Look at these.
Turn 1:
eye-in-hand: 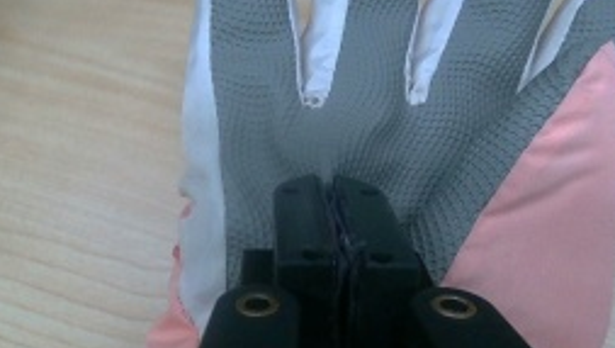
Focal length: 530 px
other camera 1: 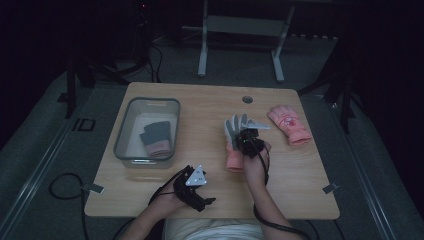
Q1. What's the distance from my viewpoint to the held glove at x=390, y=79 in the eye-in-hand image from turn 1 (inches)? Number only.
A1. 5

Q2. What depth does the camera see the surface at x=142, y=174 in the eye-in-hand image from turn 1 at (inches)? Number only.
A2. 8

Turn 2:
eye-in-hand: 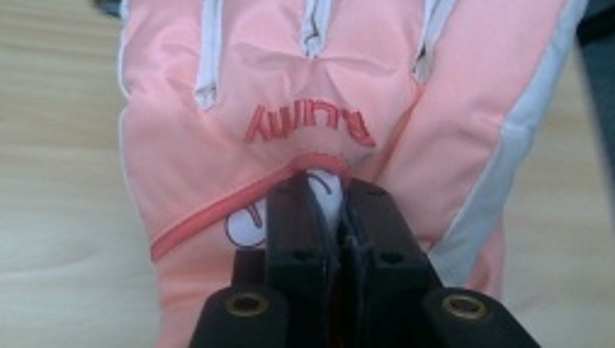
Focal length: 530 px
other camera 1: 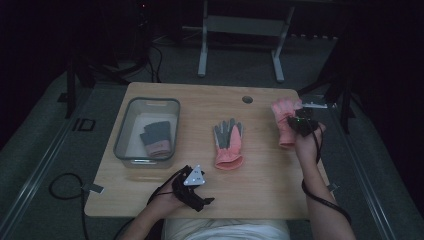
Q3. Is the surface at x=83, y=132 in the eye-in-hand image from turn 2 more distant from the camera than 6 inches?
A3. yes

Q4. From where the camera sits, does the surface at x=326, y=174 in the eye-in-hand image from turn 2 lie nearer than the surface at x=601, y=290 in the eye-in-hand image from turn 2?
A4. yes

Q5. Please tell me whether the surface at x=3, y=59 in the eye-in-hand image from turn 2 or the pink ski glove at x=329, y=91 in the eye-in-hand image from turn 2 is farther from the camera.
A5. surface at x=3, y=59 in the eye-in-hand image from turn 2

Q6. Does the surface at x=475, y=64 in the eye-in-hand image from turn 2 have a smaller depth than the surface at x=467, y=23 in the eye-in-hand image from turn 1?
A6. yes

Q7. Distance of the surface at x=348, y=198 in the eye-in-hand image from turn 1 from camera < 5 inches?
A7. yes

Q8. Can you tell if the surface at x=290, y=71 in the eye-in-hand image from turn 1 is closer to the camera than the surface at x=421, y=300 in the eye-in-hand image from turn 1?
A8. no

